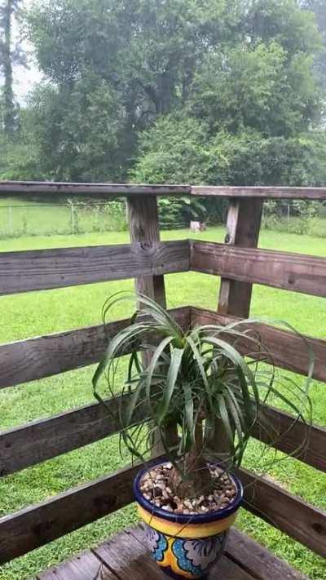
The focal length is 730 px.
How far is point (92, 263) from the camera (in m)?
1.796
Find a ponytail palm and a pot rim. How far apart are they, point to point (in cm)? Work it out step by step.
Ponytail palm: at (187, 387), depth ≈ 160.9 cm
Pot rim: at (186, 516), depth ≈ 161.8 cm
Offset across the image ≈ 28.6 cm
Depth offset = 161.8 − 160.9 = 0.9 cm
Total distance = √(offset across the image² + depth offset²) = √(28.6² + 0.9²) = 28.6 cm
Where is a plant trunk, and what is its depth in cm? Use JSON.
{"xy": [192, 471], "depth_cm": 169.1}
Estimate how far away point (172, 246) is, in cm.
200.0
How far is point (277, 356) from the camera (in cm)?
186.8
